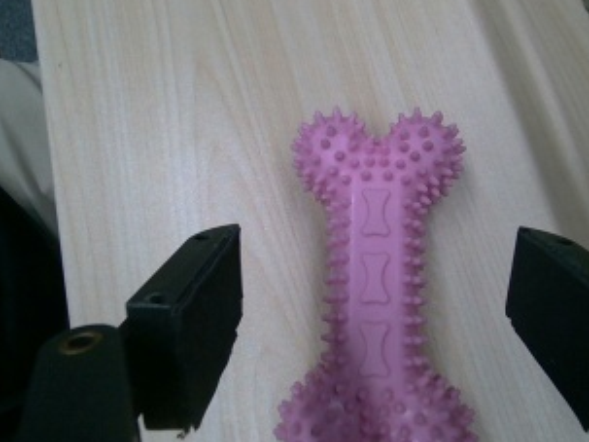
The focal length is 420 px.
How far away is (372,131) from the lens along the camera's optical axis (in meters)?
0.168

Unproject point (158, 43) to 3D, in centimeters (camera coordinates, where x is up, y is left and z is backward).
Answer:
(7.8, 6.0, -19.3)

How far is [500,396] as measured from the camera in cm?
13.9

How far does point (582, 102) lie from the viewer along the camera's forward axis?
6.20 inches

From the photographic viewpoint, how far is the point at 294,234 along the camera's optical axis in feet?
0.535

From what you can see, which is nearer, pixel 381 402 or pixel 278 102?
pixel 381 402

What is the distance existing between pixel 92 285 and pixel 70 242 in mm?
20

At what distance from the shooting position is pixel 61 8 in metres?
0.205

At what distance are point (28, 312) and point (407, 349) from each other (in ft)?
0.740

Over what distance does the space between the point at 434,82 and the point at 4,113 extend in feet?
0.875

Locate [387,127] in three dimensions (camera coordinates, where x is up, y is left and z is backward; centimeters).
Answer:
(3.8, -3.8, -16.8)

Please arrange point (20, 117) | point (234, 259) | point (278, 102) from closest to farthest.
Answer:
point (234, 259) → point (278, 102) → point (20, 117)

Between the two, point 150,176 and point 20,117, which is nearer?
point 150,176

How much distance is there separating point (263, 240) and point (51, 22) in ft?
0.476

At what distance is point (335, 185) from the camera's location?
13.9 cm

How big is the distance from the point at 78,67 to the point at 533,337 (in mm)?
205

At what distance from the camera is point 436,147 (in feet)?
0.444

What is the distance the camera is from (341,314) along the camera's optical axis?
12.6 centimetres

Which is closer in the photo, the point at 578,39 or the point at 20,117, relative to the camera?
the point at 578,39

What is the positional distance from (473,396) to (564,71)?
13.3cm

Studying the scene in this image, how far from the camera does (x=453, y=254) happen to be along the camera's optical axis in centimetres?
15.2

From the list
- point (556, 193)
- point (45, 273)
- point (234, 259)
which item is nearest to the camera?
point (234, 259)

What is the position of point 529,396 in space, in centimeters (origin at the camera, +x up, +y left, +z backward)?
(-6.0, -8.0, -13.7)
